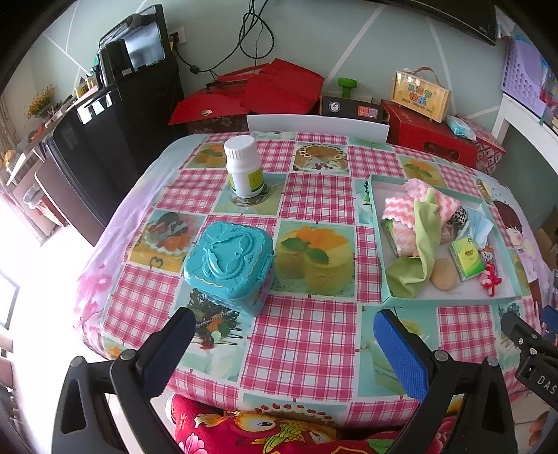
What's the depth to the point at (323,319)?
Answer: Approx. 9.6 in.
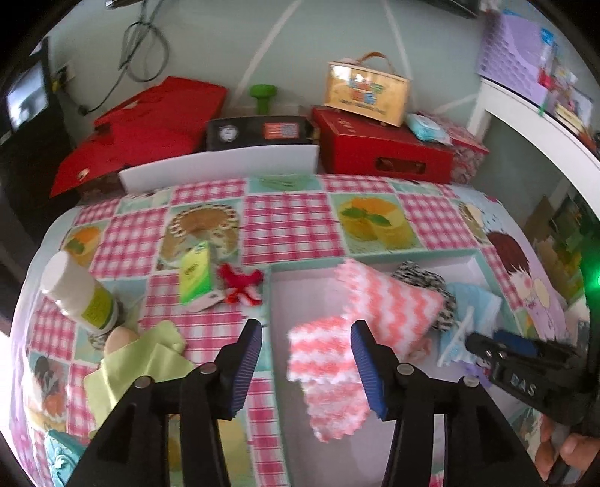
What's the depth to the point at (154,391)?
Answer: Approx. 2.4 in.
